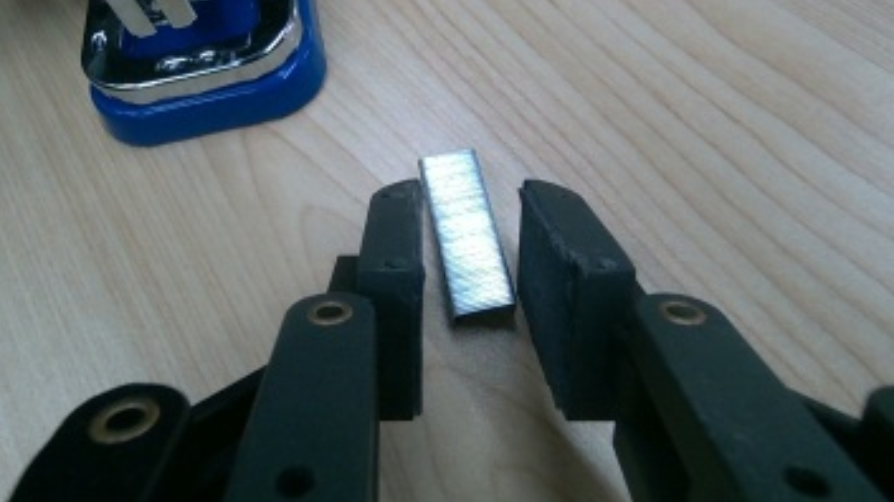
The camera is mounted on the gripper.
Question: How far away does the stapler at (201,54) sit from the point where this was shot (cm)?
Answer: Around 12.7 centimeters.

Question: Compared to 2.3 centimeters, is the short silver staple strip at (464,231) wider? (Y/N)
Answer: N.

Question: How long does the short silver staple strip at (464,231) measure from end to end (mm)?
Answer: Around 32 millimeters.

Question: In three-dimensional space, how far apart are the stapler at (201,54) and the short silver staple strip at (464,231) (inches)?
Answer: Around 3.0 inches.

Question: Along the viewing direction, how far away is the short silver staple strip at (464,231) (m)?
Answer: Around 0.100 meters.

